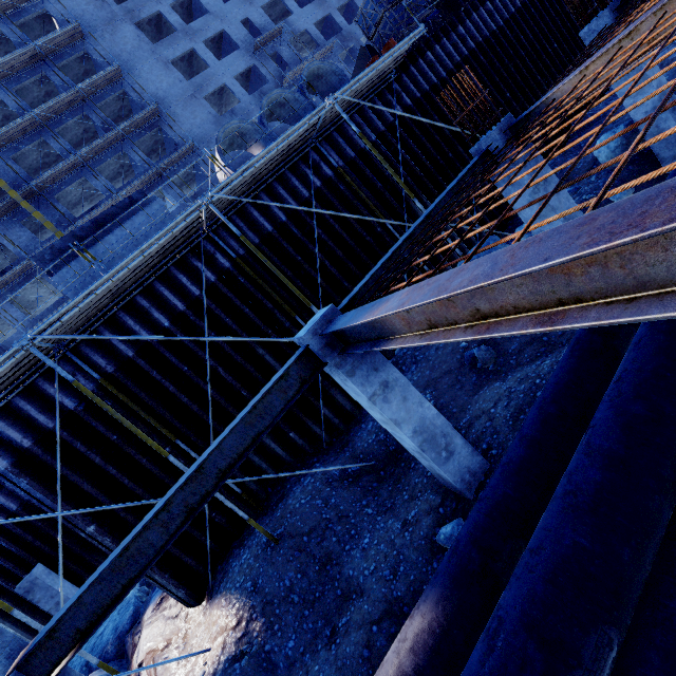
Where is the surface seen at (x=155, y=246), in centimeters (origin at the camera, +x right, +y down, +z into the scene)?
(-345, -173, 641)

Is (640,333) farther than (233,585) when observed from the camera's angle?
No

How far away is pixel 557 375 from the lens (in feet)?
15.2

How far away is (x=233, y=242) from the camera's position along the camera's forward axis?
8523 mm

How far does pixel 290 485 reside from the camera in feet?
26.3

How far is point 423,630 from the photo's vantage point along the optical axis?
345 centimetres

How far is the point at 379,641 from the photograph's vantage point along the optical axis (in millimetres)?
4781

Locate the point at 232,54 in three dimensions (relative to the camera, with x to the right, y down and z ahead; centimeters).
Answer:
(-1041, -2808, 3347)

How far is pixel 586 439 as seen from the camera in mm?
2961

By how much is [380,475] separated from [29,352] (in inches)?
284

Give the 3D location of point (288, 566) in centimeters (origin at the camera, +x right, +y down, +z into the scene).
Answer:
(-92, 427, 632)

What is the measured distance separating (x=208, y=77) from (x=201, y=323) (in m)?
35.8

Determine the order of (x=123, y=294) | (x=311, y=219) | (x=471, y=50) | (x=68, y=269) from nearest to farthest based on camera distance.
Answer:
(x=123, y=294) < (x=311, y=219) < (x=68, y=269) < (x=471, y=50)

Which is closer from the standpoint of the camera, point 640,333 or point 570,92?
point 640,333

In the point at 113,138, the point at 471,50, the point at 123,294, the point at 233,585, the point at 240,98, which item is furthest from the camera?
the point at 240,98

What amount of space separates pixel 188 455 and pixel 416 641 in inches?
241

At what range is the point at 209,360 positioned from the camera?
809 cm

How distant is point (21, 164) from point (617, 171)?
41.0 meters

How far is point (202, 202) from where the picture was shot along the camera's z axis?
676 cm

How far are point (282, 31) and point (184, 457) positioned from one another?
44799 mm

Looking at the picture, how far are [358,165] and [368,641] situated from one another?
10774 millimetres

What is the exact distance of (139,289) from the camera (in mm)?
7586

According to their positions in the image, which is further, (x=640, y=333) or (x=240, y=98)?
(x=240, y=98)
